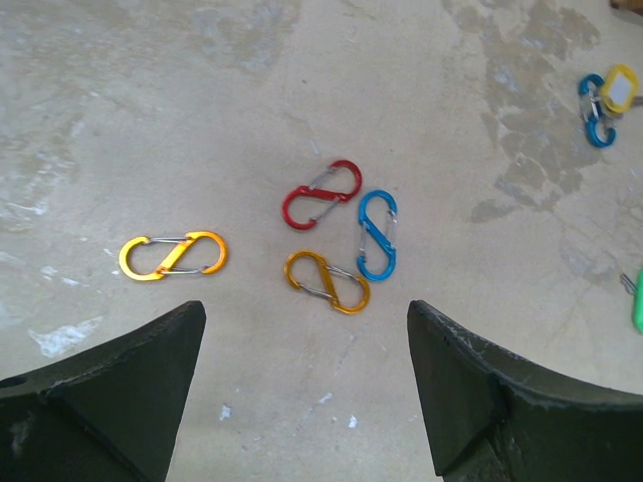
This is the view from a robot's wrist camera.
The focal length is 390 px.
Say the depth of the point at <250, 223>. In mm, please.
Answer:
Depth: 210 mm.
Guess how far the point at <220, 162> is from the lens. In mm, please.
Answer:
Looks like 208 mm.
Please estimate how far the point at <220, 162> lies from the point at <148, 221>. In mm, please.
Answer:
Roughly 48 mm in a straight line.
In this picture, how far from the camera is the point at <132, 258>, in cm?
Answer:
Estimated at 19.5 cm.
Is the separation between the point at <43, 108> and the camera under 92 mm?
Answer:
Nope
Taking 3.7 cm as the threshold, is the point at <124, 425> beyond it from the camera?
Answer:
Yep
